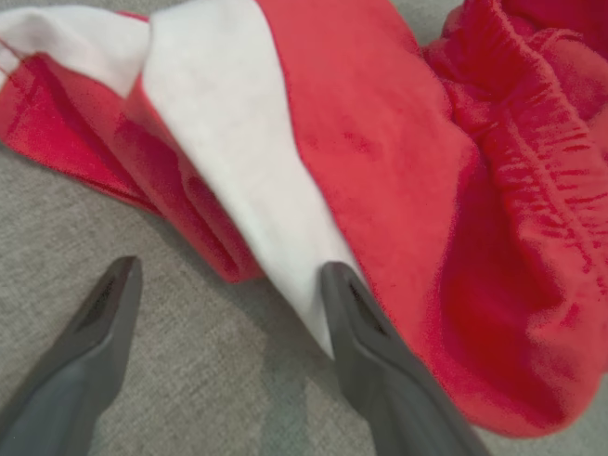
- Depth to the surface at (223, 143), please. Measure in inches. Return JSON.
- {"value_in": 3.6}
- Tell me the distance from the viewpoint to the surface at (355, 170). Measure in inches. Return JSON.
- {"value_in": 4.3}
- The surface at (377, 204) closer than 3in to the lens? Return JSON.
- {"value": false}
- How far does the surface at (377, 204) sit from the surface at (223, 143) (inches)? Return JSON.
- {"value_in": 1.6}
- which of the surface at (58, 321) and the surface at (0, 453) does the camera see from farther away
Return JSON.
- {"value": "surface at (58, 321)"}
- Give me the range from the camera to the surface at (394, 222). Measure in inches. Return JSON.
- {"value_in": 4.4}
